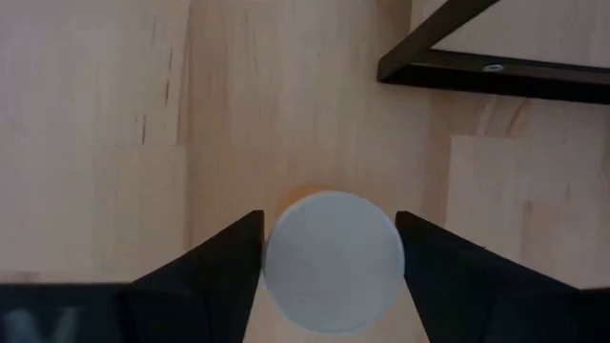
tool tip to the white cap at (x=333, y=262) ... 17 millimetres
